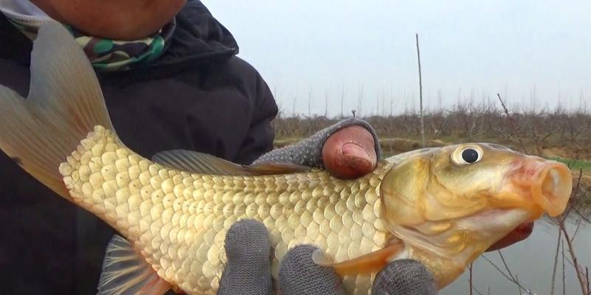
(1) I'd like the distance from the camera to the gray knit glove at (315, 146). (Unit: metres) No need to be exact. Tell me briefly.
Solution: Depth: 0.37 metres.
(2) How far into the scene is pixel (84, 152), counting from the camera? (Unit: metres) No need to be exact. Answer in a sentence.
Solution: I'd estimate 0.36 metres.
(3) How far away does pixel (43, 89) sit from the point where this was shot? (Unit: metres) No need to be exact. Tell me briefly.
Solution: 0.35 metres, roughly.
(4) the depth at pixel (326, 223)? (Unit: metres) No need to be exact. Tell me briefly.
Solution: Roughly 0.34 metres from the viewpoint.
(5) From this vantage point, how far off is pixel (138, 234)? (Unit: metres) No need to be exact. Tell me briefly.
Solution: Looks like 0.35 metres.
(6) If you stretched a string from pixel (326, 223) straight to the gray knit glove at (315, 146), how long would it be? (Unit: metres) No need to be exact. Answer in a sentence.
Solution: I get 0.04 metres.
